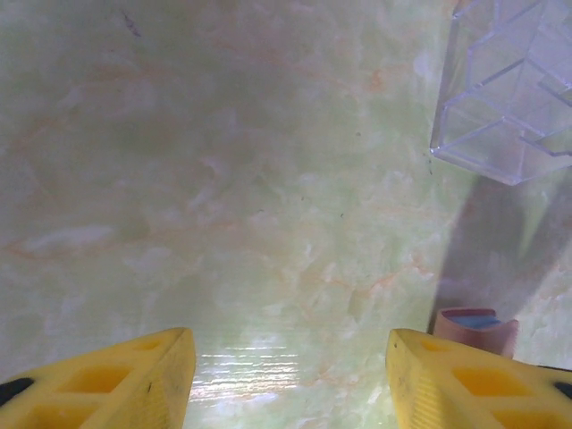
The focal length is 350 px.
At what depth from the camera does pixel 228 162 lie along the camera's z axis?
0.546ft

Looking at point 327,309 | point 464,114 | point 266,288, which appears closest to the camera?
point 266,288

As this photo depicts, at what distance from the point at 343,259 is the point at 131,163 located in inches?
4.88

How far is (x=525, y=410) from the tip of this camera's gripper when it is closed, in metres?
0.054

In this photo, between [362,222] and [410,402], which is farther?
[362,222]

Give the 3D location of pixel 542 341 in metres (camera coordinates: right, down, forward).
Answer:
(0.244, 0.122, 0.331)

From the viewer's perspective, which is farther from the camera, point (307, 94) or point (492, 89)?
point (492, 89)

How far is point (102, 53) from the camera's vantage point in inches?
5.40

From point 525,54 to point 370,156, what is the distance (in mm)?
182

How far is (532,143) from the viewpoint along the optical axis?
294mm

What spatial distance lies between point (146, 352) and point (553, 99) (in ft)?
1.225

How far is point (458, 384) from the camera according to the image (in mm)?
63

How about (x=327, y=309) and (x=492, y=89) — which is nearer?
(x=327, y=309)

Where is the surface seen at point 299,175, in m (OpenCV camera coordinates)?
(0.007, -0.020, 0.186)

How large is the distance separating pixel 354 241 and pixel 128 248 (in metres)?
0.123

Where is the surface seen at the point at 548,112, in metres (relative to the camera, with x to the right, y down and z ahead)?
(0.228, -0.089, 0.302)

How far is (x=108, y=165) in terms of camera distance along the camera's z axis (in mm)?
142

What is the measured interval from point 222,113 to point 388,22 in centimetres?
12.1

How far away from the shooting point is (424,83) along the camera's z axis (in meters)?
0.226

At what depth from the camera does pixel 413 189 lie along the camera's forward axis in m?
0.228

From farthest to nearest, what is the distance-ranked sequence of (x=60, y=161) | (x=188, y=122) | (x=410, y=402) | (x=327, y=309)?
(x=327, y=309) → (x=188, y=122) → (x=60, y=161) → (x=410, y=402)

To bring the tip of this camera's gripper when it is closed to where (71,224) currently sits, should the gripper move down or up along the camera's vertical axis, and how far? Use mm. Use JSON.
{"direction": "up", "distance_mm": 26}

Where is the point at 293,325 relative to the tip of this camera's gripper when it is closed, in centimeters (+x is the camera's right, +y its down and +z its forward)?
(0.3, 3.1, 9.7)

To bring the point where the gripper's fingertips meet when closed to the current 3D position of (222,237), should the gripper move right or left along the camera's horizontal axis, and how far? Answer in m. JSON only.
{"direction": "left", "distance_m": 0.032}

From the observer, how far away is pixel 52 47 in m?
0.129

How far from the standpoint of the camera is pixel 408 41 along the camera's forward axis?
216 millimetres

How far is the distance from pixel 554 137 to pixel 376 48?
0.217 metres
